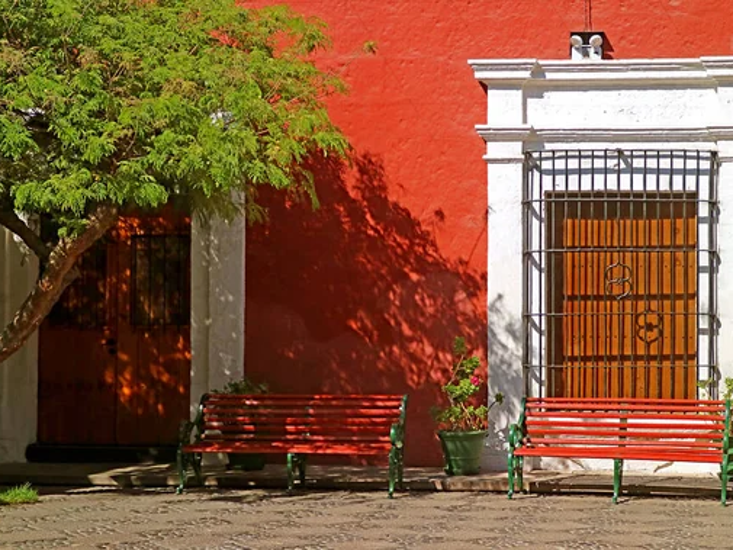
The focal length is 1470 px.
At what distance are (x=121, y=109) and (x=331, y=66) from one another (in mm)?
3046

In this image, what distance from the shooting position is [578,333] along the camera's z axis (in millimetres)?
12226

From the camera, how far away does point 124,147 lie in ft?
32.7

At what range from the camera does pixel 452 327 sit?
12338mm

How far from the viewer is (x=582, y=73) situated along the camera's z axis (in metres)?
12.1

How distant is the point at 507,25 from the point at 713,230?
2413mm

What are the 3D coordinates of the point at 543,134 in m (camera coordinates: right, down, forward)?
(1.47, -1.17, 12.21)

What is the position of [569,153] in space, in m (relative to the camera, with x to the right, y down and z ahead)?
(1.69, -1.01, 12.23)

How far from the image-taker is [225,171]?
9798mm

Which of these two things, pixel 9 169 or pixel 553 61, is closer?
pixel 9 169

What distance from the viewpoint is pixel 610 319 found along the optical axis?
40.0 feet

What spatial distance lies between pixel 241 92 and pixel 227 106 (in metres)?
0.14

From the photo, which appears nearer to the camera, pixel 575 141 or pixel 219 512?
pixel 219 512

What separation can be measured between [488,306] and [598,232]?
1.10 meters

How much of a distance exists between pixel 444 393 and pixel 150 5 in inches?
160

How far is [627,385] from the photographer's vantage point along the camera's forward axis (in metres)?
12.2

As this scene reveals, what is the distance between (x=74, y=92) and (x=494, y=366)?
433cm

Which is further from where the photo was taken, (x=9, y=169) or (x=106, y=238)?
(x=106, y=238)

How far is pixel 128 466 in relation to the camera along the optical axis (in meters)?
12.6

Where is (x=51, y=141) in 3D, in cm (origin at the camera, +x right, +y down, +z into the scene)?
(-216, -91, 1011)

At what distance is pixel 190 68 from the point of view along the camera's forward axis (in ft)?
32.9
